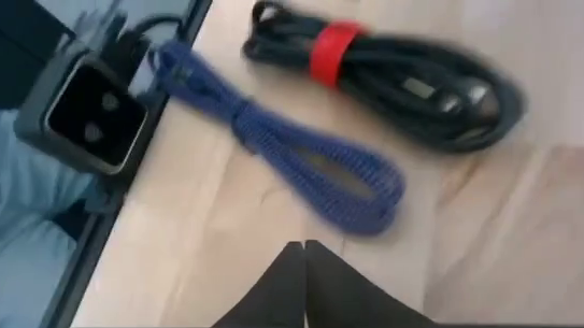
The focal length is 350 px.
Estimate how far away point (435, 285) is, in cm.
11.2
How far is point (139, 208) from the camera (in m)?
0.178
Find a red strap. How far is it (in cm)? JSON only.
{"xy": [335, 38], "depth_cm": 13.5}
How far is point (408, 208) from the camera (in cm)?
12.5
